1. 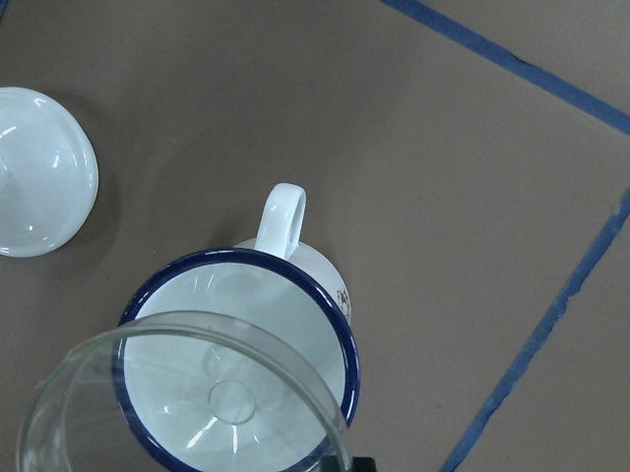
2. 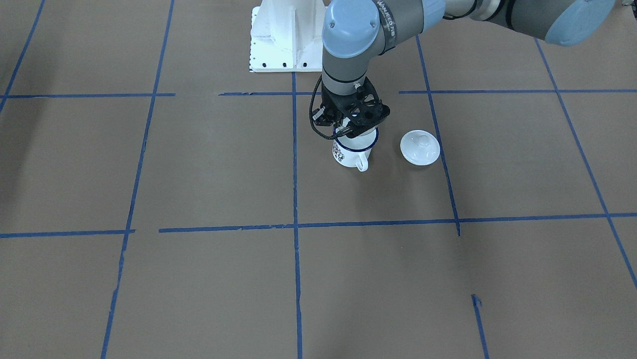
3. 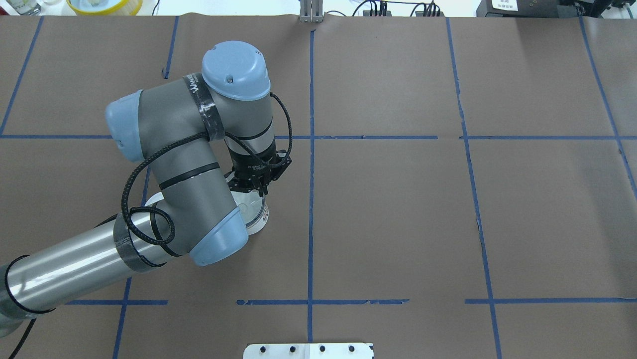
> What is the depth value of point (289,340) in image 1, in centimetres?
roughly 19.6 centimeters
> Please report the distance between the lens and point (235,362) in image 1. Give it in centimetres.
roughly 19.3 centimeters
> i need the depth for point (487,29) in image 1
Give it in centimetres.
roughly 25.8 centimeters
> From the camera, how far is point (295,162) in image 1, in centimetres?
roughly 27.9 centimeters
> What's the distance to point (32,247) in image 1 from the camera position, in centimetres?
roughly 28.6 centimeters
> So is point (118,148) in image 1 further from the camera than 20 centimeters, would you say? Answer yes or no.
yes
